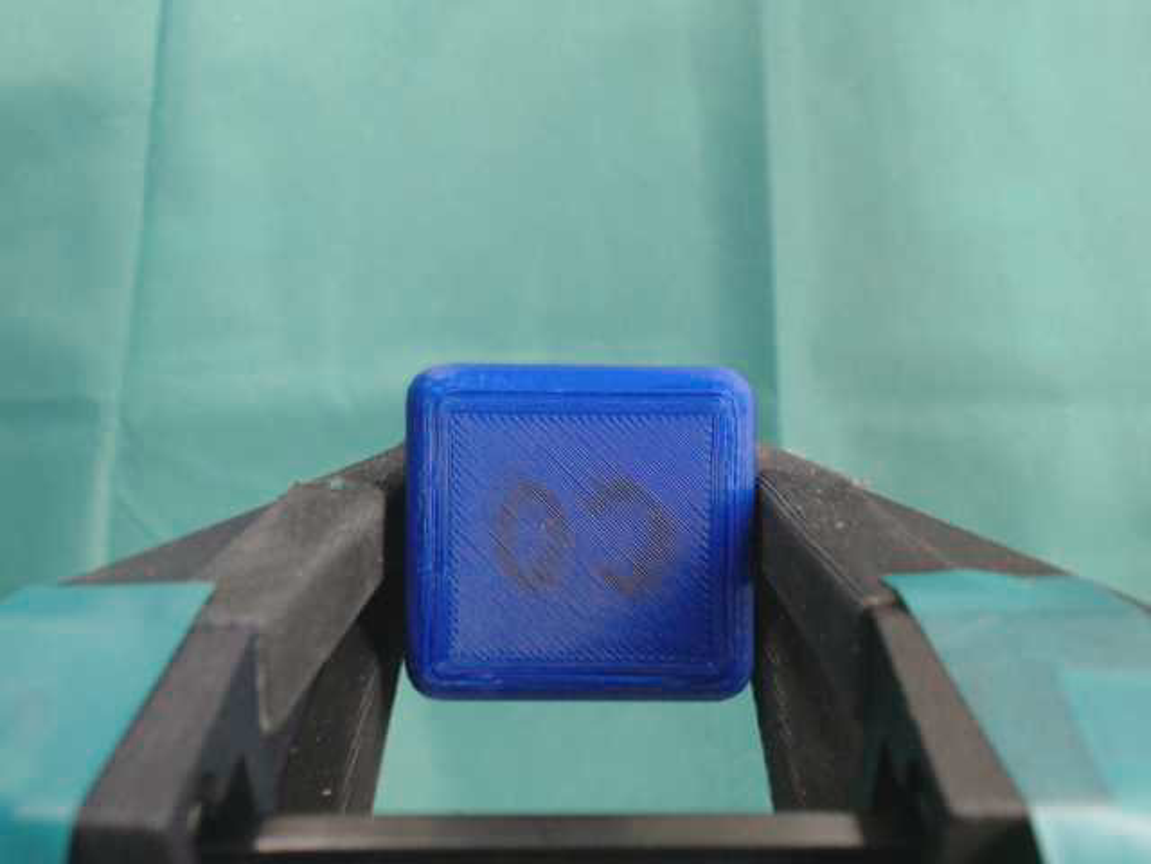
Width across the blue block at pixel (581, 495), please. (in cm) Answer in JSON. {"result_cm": 4.1}
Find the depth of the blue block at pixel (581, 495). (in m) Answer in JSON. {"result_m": 0.139}
